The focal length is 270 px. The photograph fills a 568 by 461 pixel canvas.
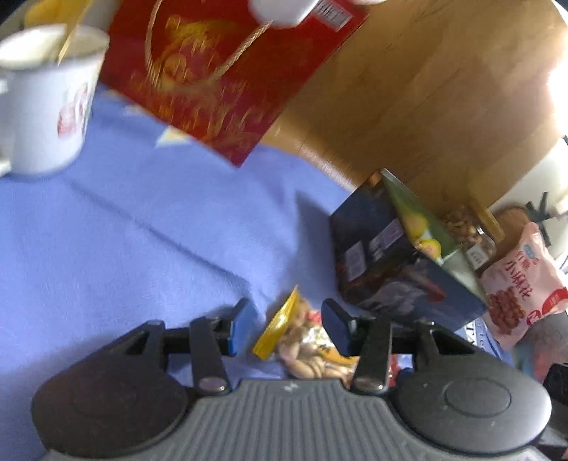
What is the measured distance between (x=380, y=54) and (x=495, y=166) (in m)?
0.273

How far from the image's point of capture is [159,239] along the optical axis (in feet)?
0.492

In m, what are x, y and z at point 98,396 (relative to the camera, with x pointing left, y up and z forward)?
(0.048, -0.038, 0.045)

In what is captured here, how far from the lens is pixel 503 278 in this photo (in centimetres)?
42.4

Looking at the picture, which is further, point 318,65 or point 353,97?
point 353,97

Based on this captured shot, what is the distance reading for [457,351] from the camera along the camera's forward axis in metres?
0.068

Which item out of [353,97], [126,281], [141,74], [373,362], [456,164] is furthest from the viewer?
[456,164]

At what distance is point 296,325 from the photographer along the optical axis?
6.39 inches

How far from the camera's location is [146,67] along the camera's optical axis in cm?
17.0

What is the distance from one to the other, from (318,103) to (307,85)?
29 millimetres

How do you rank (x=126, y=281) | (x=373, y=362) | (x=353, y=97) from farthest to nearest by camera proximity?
(x=353, y=97)
(x=126, y=281)
(x=373, y=362)

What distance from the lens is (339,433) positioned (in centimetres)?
4.4

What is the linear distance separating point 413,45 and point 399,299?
0.309m

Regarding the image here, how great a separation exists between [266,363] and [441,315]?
0.679 ft

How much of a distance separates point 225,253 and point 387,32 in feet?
1.046

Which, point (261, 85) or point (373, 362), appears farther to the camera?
point (261, 85)

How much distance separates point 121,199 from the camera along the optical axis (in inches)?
5.75

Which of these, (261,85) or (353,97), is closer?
(261,85)

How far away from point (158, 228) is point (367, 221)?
0.579ft

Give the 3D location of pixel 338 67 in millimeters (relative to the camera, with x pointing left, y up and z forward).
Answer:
(-61, 225, 279)

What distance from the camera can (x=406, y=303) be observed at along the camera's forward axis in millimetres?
226

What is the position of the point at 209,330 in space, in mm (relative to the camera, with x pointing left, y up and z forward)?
(28, -30, 86)

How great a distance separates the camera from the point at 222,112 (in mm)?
210
